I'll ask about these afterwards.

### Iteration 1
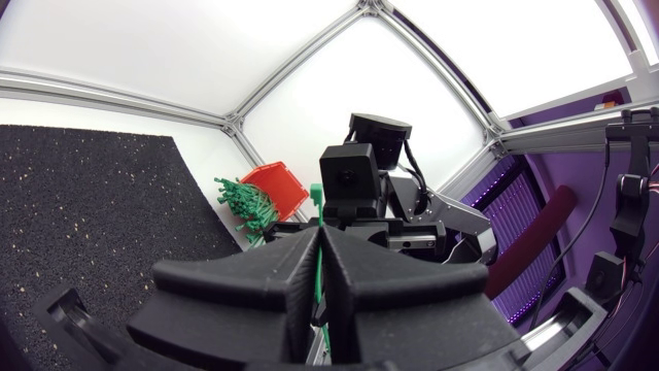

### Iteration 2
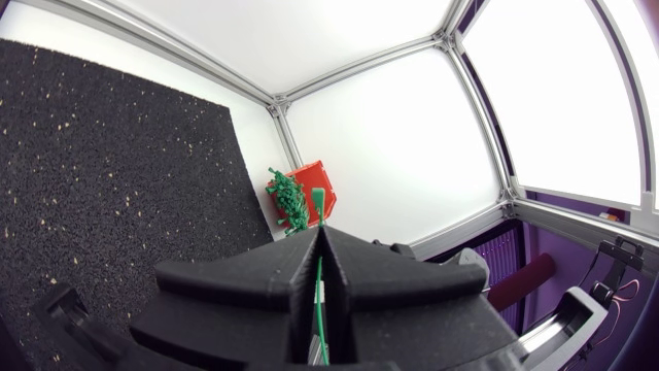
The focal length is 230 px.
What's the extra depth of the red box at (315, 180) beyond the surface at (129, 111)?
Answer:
~51.0 centimetres
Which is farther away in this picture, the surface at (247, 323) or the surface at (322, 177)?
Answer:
the surface at (322, 177)
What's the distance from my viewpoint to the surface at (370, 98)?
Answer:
~83.6 centimetres
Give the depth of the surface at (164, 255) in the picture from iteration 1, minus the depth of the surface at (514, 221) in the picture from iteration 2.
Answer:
-176.6 centimetres
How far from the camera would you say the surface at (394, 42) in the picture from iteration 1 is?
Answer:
~75.7 centimetres
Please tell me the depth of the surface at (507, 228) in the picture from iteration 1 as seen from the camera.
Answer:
~207.9 centimetres
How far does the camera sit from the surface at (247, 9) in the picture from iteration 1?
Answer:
~48.5 centimetres
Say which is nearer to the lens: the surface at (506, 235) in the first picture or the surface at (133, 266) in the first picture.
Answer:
the surface at (133, 266) in the first picture
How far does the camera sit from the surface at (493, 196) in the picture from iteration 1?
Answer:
~208.7 centimetres
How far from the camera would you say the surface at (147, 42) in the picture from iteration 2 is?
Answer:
~28.7 centimetres
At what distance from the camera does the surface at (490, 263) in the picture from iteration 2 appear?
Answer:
~216.5 centimetres
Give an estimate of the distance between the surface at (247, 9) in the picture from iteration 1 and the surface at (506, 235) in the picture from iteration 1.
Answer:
~316.3 centimetres
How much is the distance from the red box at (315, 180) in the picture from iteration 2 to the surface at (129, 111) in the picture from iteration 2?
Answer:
~57.7 centimetres
